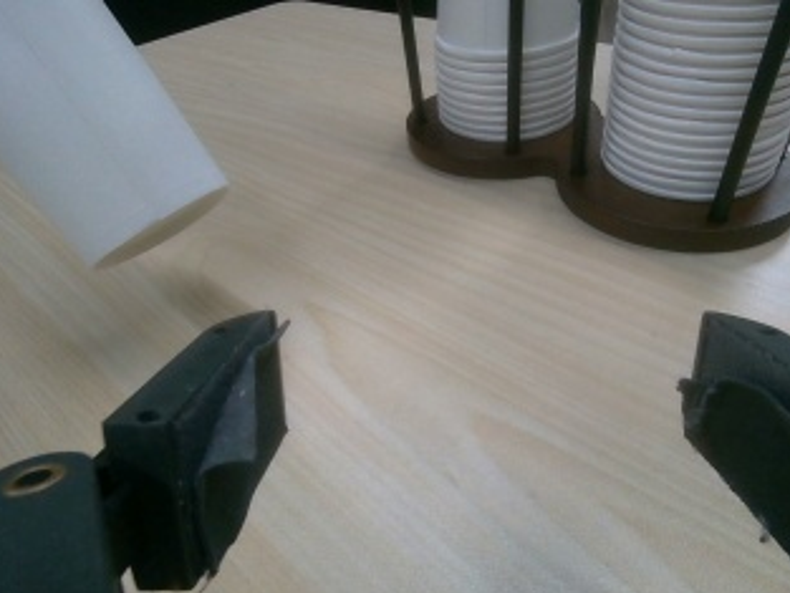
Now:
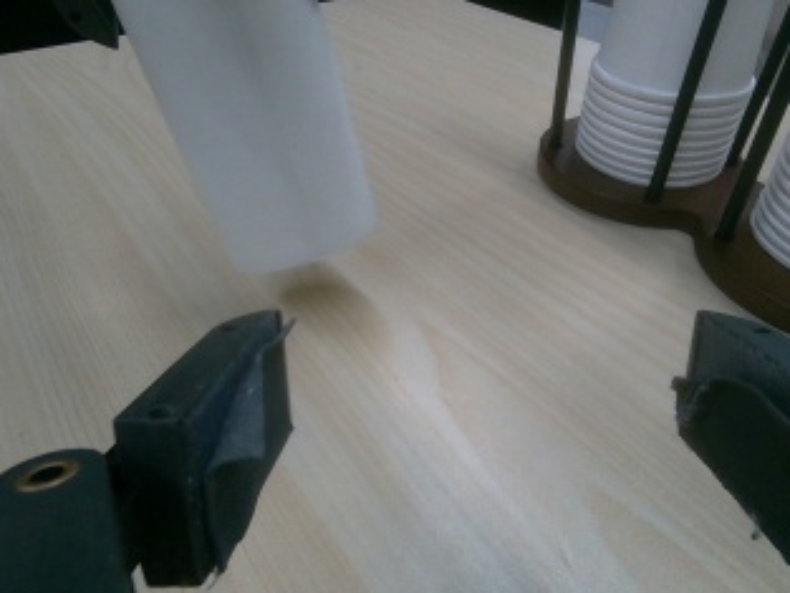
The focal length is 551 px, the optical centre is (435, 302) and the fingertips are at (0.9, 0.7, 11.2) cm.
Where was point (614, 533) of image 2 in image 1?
[495, 447]
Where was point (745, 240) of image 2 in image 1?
[597, 172]
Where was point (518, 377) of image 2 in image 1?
[401, 333]
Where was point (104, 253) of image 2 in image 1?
out of view
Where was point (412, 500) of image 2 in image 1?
[308, 460]
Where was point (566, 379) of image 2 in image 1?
[445, 326]
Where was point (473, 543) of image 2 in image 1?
[367, 484]
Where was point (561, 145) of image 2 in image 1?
[426, 120]
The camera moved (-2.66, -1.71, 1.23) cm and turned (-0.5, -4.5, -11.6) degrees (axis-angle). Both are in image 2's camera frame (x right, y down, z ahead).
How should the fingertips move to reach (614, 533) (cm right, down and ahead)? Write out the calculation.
Match in image 1: (495, 447)
Lens distortion: small
Without the rotation = (495, 447) rotated by (0.5, 4.5, 11.6) degrees = (508, 457)
Parallax in x = 508 - 614 = -106 px
Pixels from centre = 508 - 435 = 73 px
Depth = (focal length * move right - pixels from centre * move ahead) / parallax = (551 * (-2.66) - 73 * 1.23) / (-106) = (-1465.66 - 89.79) / (-106) = -1555.45 / (-106) = 14.7 cm
Right of the camera = (x - centre x) * depth / focal length = (614 - 435) * 14.7 / 551 = 4.8 cm
Down from the camera = (y - centre y) * depth / focal length = (533 - 302) * 14.7 / 551 = 6.2 cm
From the fingertips = (right, down, depth) - fingertips = (4.8, 6.2, 14.7) - (0.9, 0.7, 11.2) = (3.9, 5.5, 3.5) cm
Is that point where the fingertips would close? no
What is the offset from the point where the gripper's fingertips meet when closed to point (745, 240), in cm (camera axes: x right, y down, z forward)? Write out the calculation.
Match in image 1: (597, 172)
Lens distortion: small
Without the rotation = (597, 172) rotated by (0.5, 4.5, 11.6) degrees = (670, 204)
Parallax in x = 670 - 745 = -75 px
Pixels from centre = 670 - 435 = 235 px
Depth = (focal length * move right - pixels from centre * move ahead) / parallax = (551 * (-2.66) - 235 * 1.23) / (-75) = (-1465.66 - 289.05) / (-75) = -1754.71 / (-75) = 23.4 cm
Right of the camera = (x - centre x) * depth / focal length = (745 - 435) * 23.4 / 551 = 13.2 cm
Down from the camera = (y - centre y) * depth / focal length = (240 - 302) * 23.4 / 551 = -2.6 cm
From the fingertips = (right, down, depth) - fingertips = (13.2, -2.6, 23.4) - (0.9, 0.7, 11.2) = (12.3, -3.3, 12.2) cm
Is that point where the fingertips would close? no
